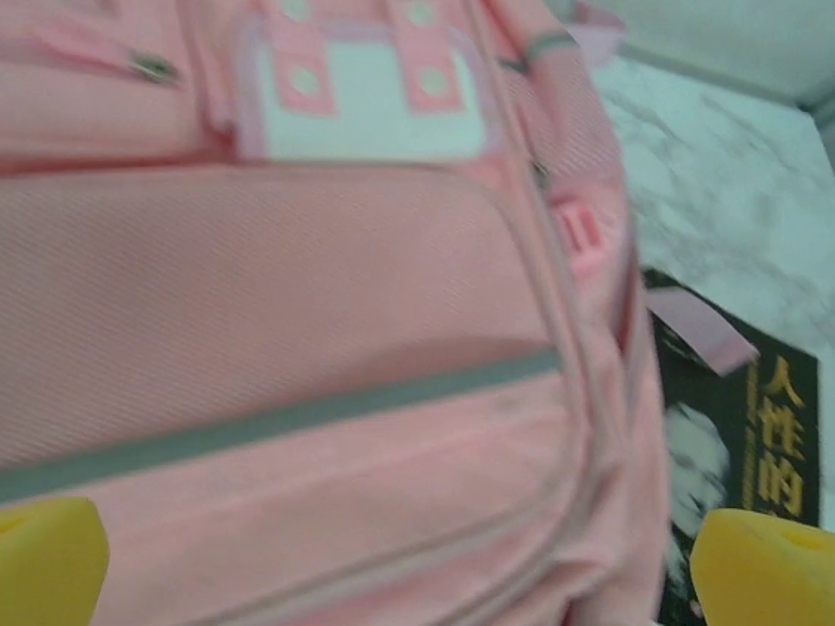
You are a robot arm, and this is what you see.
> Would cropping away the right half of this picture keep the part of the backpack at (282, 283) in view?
Yes.
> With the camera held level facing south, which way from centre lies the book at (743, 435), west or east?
West.
